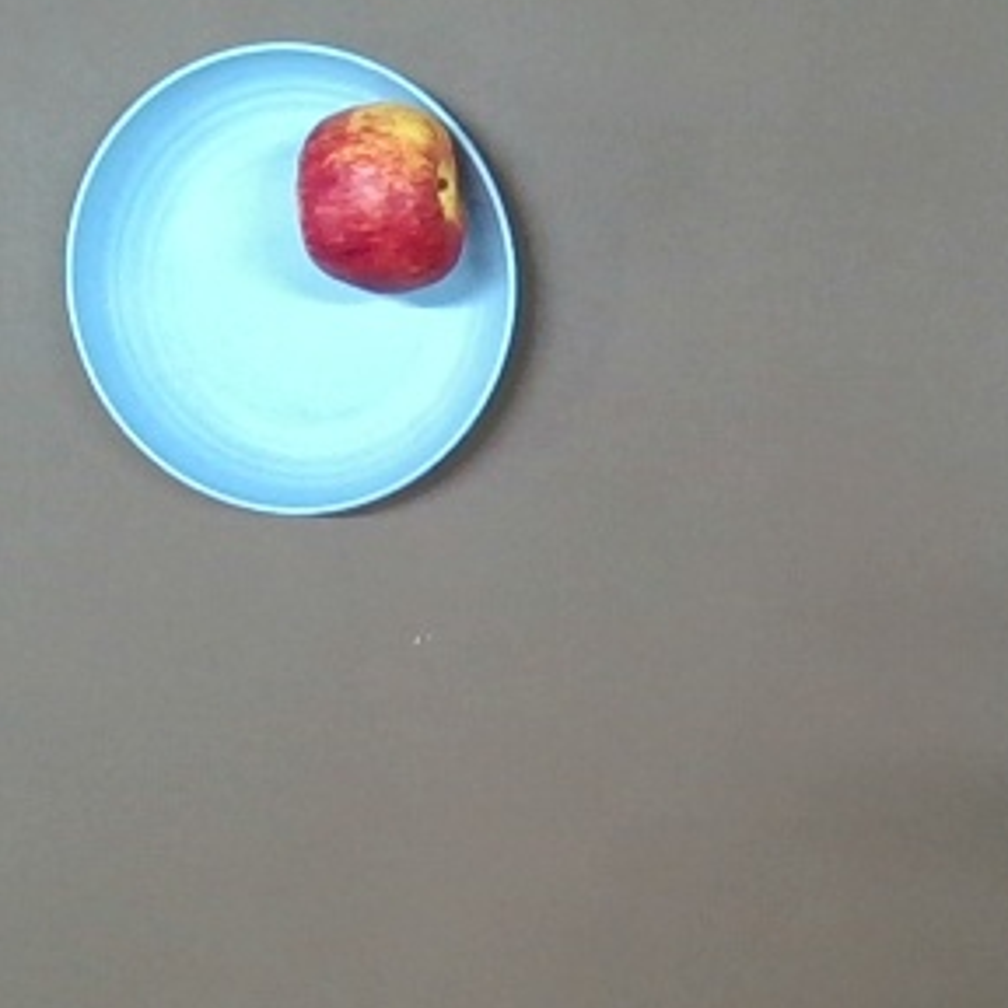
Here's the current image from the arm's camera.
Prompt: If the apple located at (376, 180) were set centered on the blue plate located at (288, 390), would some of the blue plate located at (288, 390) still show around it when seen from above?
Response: yes

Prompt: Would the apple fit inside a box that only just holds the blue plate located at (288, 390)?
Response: yes

